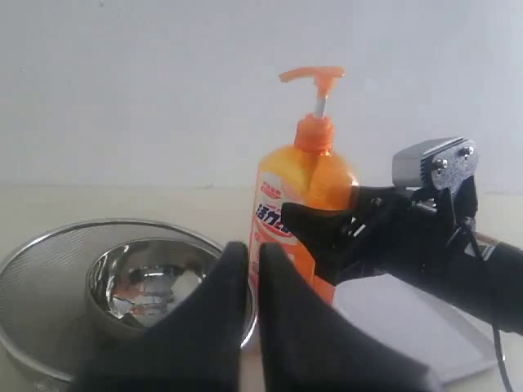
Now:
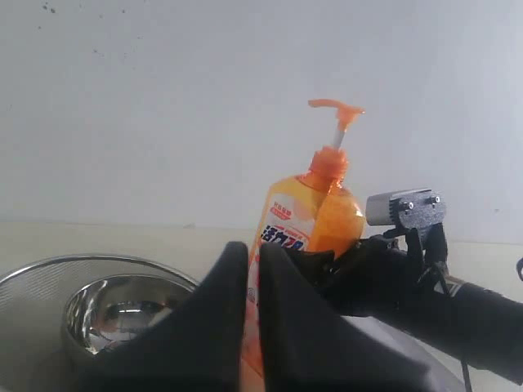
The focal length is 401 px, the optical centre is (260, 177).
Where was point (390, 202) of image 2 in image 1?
[421, 161]
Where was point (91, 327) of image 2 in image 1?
[114, 292]
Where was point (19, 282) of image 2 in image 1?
[41, 250]
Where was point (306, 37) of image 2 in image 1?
out of view
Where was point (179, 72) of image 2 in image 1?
[189, 26]
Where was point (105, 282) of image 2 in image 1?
[127, 247]
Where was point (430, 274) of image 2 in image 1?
[460, 235]
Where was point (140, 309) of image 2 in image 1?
[162, 273]
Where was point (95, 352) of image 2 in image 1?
[119, 316]
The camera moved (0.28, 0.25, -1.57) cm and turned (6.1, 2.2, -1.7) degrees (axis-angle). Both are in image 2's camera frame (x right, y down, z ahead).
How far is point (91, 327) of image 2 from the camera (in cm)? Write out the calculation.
Match in image 1: (114, 292)
Lens distortion: small
Corrected for the turn = (114, 292) rotated by (-6.1, -2.2, 1.7) degrees = (86, 337)
Disparity in y = 337 − 327 = 10 px
Pixels from centre = 337 − 177 = 160 px
Depth = (focal length × move down − pixels from centre × move ahead) ÷ disparity = (401 × 0.25 − 160 × (-1.57)) ÷ 10 = (100.25 − (-251.2)) ÷ 10 = 351.45 ÷ 10 = 35.1 cm
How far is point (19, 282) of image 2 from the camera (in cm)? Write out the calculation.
Match in image 1: (41, 250)
Lens distortion: small
Corrected for the turn = (41, 250) rotated by (-6.1, -2.2, 1.7) degrees = (12, 290)
Disparity in y = 290 − 282 = 8 px, too small to triangulate
Depth by eye ≈ 35.0 cm
